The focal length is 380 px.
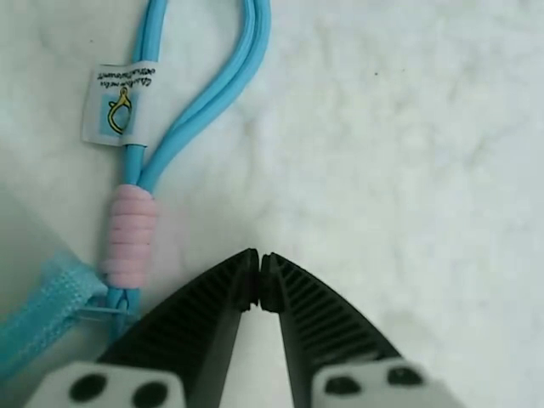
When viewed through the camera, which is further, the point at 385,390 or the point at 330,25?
the point at 330,25

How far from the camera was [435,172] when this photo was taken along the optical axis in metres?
0.167

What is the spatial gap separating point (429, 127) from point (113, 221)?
142mm

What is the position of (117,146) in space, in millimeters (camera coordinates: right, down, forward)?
(-65, -23, 165)

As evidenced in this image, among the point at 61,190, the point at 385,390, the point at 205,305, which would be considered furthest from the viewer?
the point at 61,190

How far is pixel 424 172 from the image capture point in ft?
0.545

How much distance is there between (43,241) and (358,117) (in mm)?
142

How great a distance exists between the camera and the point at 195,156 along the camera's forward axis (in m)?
0.162

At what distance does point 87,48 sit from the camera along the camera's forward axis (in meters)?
0.169

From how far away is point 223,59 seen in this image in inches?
6.71

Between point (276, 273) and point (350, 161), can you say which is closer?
point (276, 273)

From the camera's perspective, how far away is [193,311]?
0.103 metres

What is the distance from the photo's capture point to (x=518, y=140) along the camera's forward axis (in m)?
0.175

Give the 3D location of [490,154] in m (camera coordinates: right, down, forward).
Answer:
(0.099, -0.020, 0.172)

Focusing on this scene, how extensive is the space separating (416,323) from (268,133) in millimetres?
100

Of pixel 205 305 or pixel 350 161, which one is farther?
pixel 350 161

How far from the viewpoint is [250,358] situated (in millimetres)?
155

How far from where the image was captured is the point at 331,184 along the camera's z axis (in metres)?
0.164

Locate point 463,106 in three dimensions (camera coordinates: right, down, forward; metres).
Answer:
(0.089, -0.042, 0.175)

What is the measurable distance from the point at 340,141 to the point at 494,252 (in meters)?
0.080

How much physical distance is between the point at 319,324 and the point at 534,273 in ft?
0.391

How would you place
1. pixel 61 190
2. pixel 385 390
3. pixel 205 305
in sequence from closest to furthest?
1. pixel 385 390
2. pixel 205 305
3. pixel 61 190
